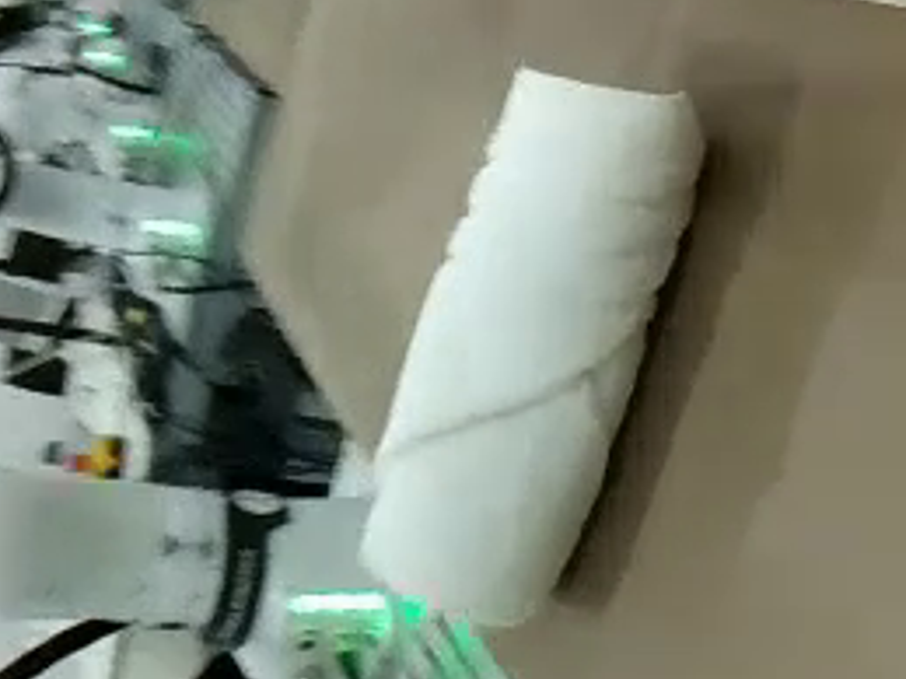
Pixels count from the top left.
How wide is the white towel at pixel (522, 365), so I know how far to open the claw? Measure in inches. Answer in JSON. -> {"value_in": 3.3}
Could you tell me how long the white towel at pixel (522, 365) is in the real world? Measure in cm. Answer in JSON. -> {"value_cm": 20.6}
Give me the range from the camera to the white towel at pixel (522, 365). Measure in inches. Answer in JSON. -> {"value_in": 17.8}
